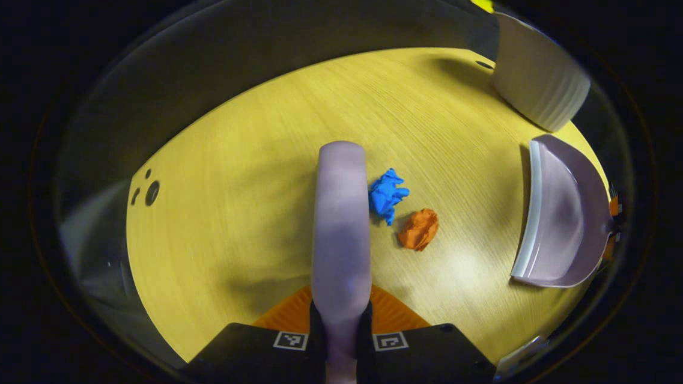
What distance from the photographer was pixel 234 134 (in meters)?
0.227

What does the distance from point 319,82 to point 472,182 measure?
0.863 ft

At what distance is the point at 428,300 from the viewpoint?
13.2 cm

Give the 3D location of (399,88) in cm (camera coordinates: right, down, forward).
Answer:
(8.5, -17.1, 23.3)

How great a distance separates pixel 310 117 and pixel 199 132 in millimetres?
202

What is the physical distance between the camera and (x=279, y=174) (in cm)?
19.2

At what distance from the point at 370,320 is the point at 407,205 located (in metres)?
0.117

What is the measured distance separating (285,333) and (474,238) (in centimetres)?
17.7

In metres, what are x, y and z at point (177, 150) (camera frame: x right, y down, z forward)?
(-0.286, -0.086, 0.238)

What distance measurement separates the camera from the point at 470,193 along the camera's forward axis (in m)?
0.163

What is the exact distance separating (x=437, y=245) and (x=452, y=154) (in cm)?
11.3

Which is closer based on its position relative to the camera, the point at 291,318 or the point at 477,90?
the point at 291,318

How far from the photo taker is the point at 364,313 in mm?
91

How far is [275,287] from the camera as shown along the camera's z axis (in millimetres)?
148

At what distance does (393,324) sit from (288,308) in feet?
0.203

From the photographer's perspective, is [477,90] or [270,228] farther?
[477,90]

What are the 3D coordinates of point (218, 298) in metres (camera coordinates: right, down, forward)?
(-0.130, 0.126, 0.142)

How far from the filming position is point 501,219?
5.87 inches

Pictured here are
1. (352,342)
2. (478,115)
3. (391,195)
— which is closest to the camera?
(352,342)

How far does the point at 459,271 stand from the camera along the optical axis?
13.8 cm

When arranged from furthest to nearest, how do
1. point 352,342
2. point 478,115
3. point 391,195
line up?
point 478,115, point 391,195, point 352,342

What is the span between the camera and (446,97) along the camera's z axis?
0.728ft

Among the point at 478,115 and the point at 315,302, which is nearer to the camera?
the point at 315,302
